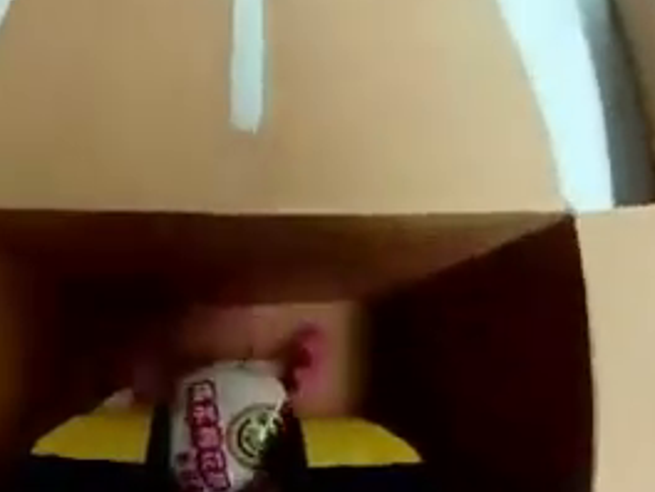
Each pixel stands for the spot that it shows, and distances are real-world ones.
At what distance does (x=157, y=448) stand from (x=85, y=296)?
51 millimetres

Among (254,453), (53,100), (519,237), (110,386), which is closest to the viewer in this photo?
(53,100)

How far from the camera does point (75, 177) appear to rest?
2.48 inches

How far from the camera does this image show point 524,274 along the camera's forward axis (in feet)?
0.282

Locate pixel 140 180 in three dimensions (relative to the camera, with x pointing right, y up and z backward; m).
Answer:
(-0.024, 0.008, -0.064)

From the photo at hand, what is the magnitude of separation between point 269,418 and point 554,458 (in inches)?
2.42

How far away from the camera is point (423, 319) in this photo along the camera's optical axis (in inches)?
5.11

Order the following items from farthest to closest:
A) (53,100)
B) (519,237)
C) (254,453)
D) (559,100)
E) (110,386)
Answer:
(559,100), (110,386), (254,453), (519,237), (53,100)

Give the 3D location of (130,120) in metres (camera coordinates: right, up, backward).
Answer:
(-0.026, 0.016, -0.064)

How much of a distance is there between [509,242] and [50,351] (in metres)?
0.107

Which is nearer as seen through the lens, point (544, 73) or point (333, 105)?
point (333, 105)

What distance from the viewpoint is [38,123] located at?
6.3 centimetres

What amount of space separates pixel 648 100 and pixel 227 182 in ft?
0.598

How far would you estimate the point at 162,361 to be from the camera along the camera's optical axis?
0.136 meters

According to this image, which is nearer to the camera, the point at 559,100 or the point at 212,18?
the point at 212,18

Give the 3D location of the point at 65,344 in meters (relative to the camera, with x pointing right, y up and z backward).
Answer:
(-0.069, -0.029, -0.127)

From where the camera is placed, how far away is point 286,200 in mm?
66

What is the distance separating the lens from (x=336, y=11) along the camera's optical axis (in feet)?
0.223

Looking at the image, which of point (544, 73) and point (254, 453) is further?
point (544, 73)

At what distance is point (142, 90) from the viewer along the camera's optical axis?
65mm

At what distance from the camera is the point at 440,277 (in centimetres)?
11.6

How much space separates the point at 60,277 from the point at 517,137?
0.094 meters

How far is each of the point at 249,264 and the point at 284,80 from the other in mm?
38
